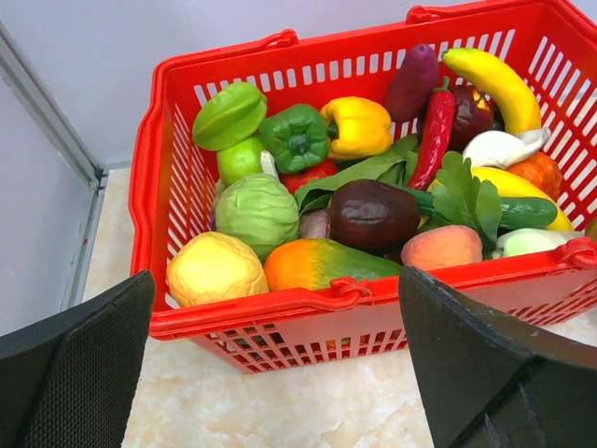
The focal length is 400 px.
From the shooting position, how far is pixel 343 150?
46.1 cm

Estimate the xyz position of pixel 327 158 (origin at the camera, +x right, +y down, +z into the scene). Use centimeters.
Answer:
(3.4, -7.8, 48.5)

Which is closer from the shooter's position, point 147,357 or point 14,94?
point 147,357

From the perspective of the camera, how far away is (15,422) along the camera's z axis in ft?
0.216

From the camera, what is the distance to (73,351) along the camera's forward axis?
85 millimetres

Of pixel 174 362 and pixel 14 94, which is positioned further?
pixel 14 94

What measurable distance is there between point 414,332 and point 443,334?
2.4 centimetres

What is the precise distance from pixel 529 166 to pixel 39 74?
644mm

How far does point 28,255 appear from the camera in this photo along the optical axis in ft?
1.747

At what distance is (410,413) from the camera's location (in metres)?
0.434

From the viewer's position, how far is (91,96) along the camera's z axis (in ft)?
1.966

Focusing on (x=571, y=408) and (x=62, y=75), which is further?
(x=62, y=75)

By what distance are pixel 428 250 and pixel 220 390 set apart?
0.954ft

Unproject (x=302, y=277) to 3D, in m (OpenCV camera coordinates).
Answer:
(0.003, 0.043, 0.324)

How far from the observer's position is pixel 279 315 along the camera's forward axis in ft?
0.862

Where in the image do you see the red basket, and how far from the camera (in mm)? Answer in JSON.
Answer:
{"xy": [157, 215], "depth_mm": 324}

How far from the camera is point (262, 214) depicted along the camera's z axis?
366mm

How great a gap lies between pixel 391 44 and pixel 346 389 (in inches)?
15.37
